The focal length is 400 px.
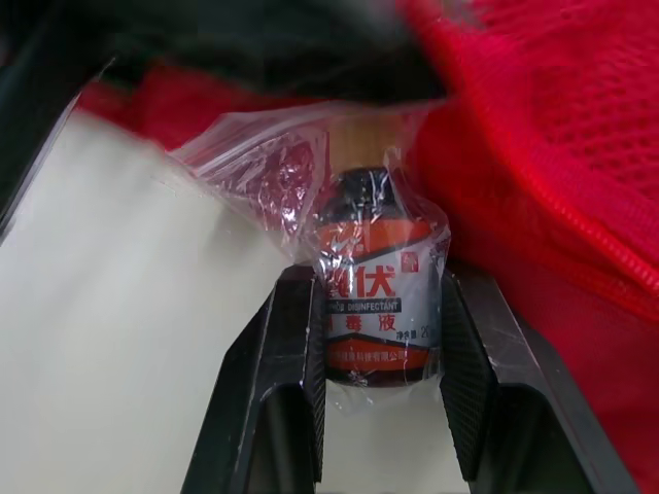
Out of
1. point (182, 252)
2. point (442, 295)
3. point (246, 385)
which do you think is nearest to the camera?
point (246, 385)

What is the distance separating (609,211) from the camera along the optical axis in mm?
63

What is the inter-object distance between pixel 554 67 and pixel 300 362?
6.5cm

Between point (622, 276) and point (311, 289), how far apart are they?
0.052 meters

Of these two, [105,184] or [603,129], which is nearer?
[603,129]

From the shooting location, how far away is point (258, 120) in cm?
9.9

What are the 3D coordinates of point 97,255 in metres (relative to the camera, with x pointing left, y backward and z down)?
(0.077, -0.131, 0.002)

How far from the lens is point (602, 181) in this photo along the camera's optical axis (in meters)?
0.064

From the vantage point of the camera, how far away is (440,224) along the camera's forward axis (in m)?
0.080

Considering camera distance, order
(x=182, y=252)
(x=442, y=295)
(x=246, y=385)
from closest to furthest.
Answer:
(x=246, y=385) → (x=442, y=295) → (x=182, y=252)

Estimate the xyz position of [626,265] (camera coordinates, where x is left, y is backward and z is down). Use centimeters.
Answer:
(-4.6, -6.2, 0.3)

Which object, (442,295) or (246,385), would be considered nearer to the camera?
(246,385)

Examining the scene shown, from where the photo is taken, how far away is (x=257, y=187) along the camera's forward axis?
108mm

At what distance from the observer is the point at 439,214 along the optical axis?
0.081 m

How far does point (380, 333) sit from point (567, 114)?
0.050 metres

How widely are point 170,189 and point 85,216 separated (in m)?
0.035

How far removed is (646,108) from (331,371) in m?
0.071

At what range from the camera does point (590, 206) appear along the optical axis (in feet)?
0.208

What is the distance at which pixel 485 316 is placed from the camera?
0.218 ft

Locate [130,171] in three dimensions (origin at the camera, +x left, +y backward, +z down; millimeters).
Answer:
(67, -133, -26)

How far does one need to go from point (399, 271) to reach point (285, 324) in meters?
0.025

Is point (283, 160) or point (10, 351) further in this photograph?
point (10, 351)

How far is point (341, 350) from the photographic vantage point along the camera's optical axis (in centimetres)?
7.7
